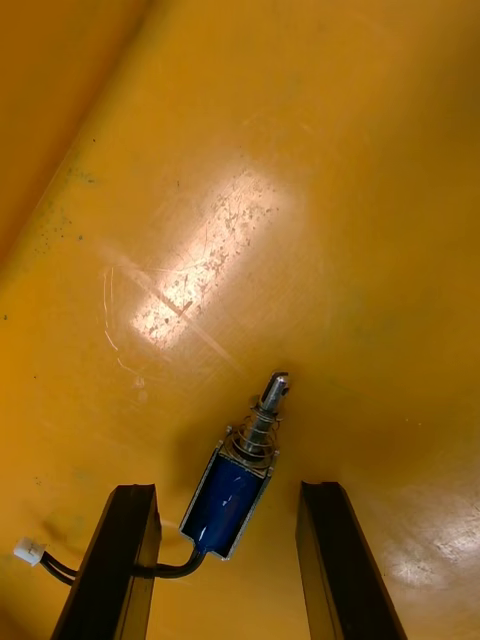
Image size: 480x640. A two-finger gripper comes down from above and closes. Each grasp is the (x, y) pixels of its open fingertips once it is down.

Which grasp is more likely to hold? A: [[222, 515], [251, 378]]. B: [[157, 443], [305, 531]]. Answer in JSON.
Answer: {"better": "B", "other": "too_narrow"}

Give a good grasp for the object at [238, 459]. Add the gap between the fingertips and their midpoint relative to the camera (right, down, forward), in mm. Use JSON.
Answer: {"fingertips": [[177, 430], [307, 498]], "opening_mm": 39, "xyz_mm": [3, 41, 105]}

